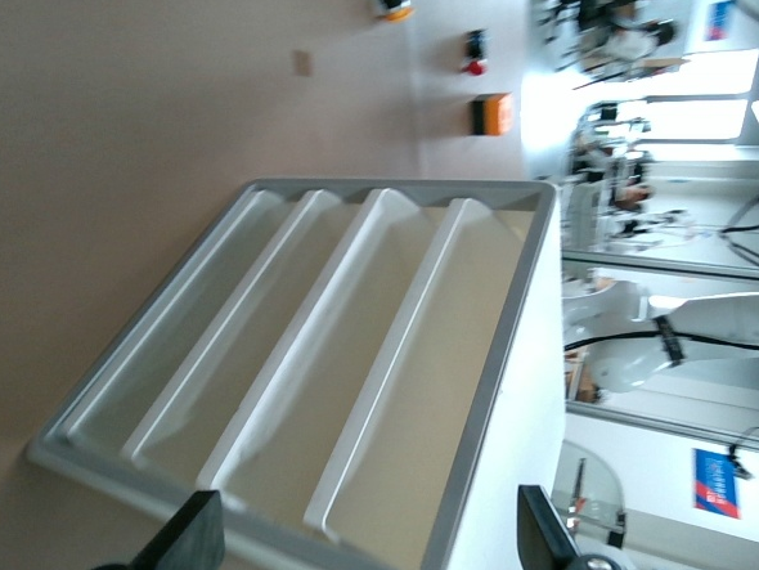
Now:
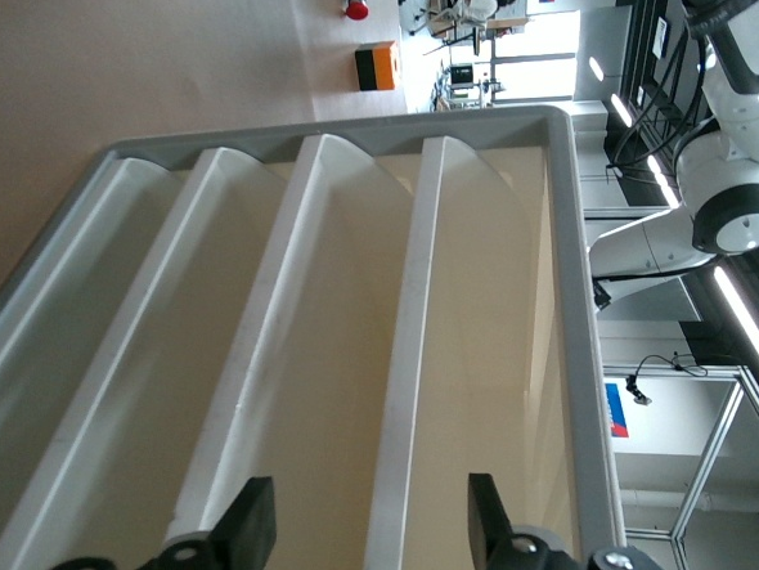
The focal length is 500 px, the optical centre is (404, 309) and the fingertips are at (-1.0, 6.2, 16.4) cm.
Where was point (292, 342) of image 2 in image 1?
[334, 328]
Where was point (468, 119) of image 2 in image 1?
[488, 187]
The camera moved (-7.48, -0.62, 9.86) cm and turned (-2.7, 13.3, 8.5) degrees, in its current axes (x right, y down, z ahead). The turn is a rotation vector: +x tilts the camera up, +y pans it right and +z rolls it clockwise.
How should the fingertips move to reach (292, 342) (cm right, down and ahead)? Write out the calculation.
Match in image 1: (334, 328)
Lens distortion: small
Without the rotation = (334, 328) rotated by (2.7, -13.3, -8.5) degrees = (212, 325)
Disparity in x = 212 − 292 = -80 px
Pixels from centre = 212 − 404 = -192 px
Depth = (focal length × move right − pixels from centre × move ahead) ÷ disparity = (500 × (-7.48) − (-192) × 9.86) ÷ (-80) = (-3740 − (-1893.12)) ÷ (-80) = -1846.88 ÷ (-80) = 23.1 cm
Right of the camera = (x − centre x) × depth ÷ focal length = (292 − 404) × 23.1 ÷ 500 = -5.2 cm
Down from the camera = (y − centre y) × depth ÷ focal length = (342 − 309) × 23.1 ÷ 500 = 1.5 cm
Offset = (right, down, depth) − fingertips = (-5.2, 1.5, 23.1) − (-1.0, 6.2, 16.4) = (-4.2, -4.7, 6.7) cm
Between the fingers? no
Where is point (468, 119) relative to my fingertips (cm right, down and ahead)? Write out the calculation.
Match in image 1: (488, 187)
Lens distortion: small
Without the rotation = (488, 187) rotated by (2.7, -13.3, -8.5) degrees = (351, 160)
Disparity in x = 351 − 468 = -117 px
Pixels from centre = 351 − 404 = -53 px
Depth = (focal length × move right − pixels from centre × move ahead) ÷ disparity = (500 × (-7.48) − (-53) × 9.86) ÷ (-117) = (-3740 − (-522.58)) ÷ (-117) = -3217.42 ÷ (-117) = 27.5 cm
Right of the camera = (x − centre x) × depth ÷ focal length = (468 − 404) × 27.5 ÷ 500 = 3.5 cm
Down from the camera = (y − centre y) × depth ÷ focal length = (119 − 309) × 27.5 ÷ 500 = -10.4 cm
Offset = (right, down, depth) − fingertips = (3.5, -10.4, 27.5) − (-1.0, 6.2, 16.4) = (4.5, -16.6, 11.1) cm
Between the fingers? no
